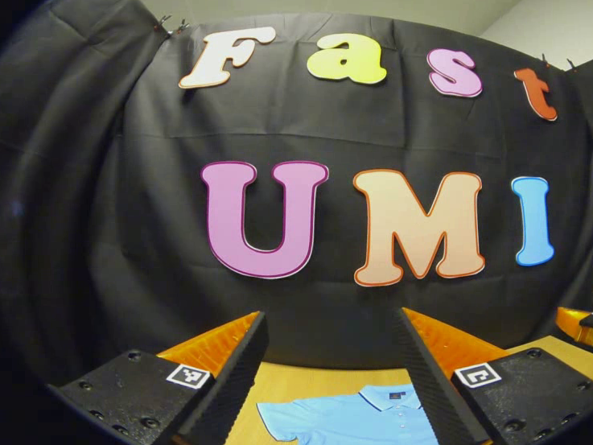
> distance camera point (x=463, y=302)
Approx. 19.7 inches
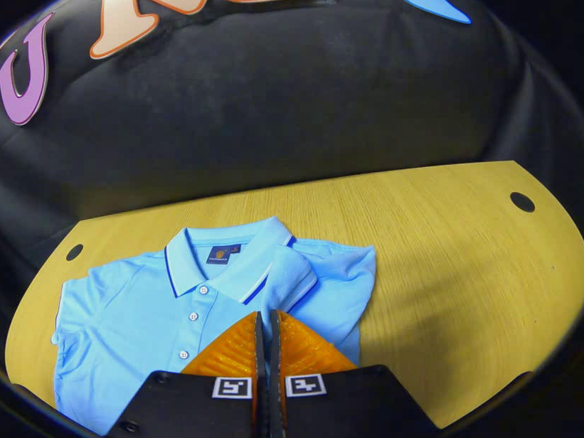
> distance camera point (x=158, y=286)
Approx. 8.8 inches
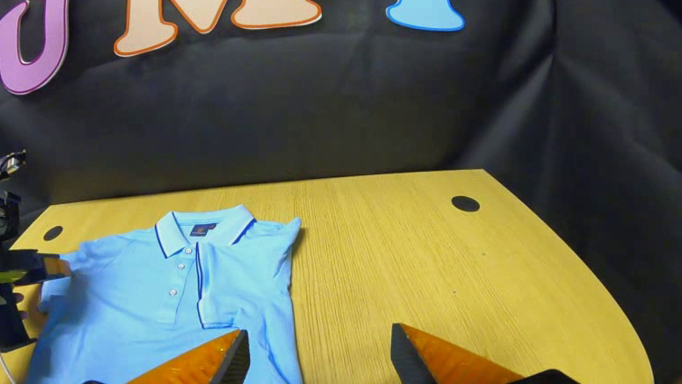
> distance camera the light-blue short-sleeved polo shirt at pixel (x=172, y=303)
Approx. 11.2 inches
